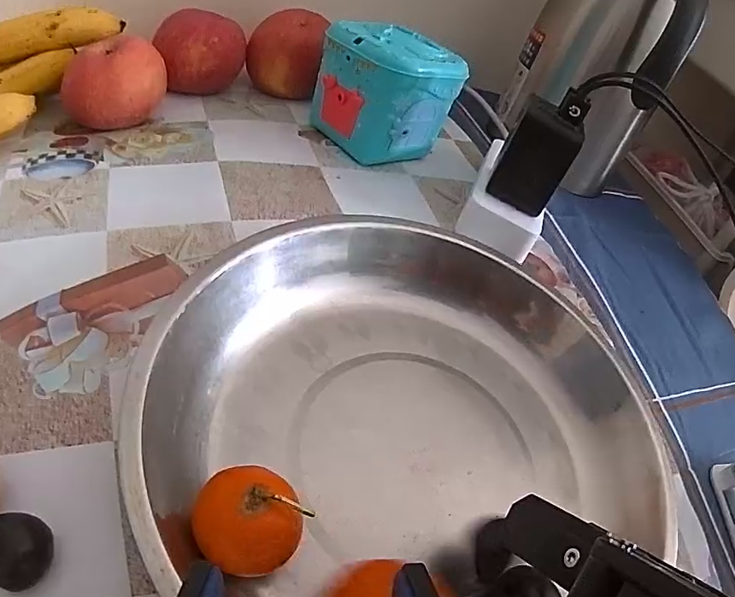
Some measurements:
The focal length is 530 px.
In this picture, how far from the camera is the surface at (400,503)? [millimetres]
It's roughly 192 millimetres from the lens.
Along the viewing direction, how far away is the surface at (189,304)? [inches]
It's about 7.4 inches away.
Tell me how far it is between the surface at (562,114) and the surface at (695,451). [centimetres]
Close to 21.2 centimetres.
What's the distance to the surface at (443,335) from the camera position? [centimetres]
It's about 25.9 centimetres away.
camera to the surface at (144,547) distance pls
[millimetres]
I'd say 124 millimetres.
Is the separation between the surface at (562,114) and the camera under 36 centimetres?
Yes.
